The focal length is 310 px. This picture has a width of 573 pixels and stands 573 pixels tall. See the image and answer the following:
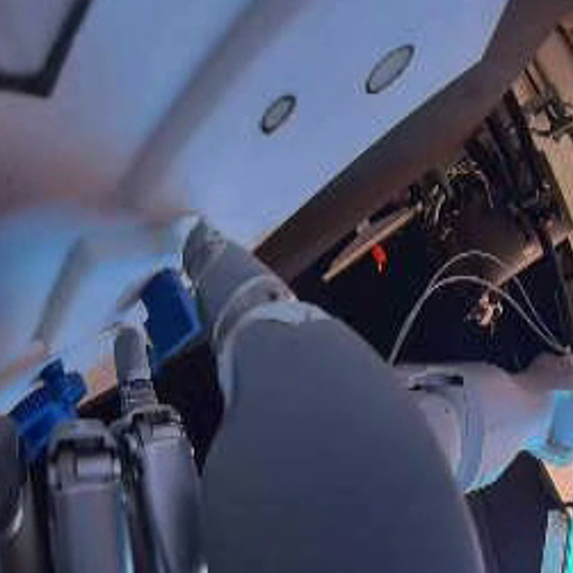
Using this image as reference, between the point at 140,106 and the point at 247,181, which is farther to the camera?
the point at 247,181

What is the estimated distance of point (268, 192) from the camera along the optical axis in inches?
5.82

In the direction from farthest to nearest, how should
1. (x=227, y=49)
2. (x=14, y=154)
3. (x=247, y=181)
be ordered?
(x=247, y=181) > (x=227, y=49) > (x=14, y=154)

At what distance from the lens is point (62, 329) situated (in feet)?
0.313

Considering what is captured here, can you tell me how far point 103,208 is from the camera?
0.077 m

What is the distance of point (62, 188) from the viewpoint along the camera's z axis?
60mm

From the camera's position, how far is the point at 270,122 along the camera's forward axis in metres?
0.094

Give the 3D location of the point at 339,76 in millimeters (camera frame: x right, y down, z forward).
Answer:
(18, -54, 94)

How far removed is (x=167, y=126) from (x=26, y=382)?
127mm

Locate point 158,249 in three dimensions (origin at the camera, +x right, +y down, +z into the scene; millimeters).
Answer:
(-49, -13, 115)

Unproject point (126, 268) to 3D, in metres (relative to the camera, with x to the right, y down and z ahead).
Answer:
(-0.058, -0.008, 0.105)

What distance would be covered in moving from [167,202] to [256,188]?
0.160 feet

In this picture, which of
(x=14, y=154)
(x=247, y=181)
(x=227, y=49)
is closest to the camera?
(x=14, y=154)

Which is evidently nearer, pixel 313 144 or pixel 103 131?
pixel 103 131

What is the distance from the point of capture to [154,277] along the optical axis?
4.94 inches

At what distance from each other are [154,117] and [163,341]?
7.7cm

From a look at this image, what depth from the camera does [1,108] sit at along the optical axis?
0.035 metres

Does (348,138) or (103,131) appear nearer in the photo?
(103,131)

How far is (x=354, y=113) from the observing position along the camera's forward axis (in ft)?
0.426

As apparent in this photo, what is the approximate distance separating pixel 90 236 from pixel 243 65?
57 millimetres

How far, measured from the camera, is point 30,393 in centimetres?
12.6

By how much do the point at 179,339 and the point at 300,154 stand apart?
0.081 meters

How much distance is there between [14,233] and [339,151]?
0.150 meters
